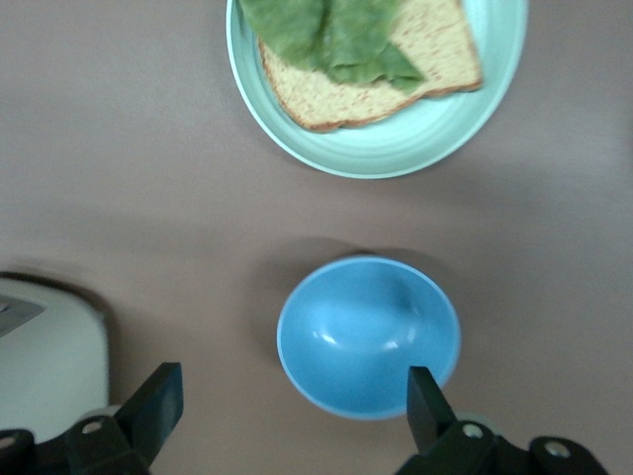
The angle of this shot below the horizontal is 75 deg.
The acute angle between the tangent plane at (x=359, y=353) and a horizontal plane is 28 deg.
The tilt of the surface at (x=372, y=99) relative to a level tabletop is 4 deg.
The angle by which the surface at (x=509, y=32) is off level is 42 deg.
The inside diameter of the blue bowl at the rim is 123 mm.
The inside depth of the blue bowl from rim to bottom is 46 mm.
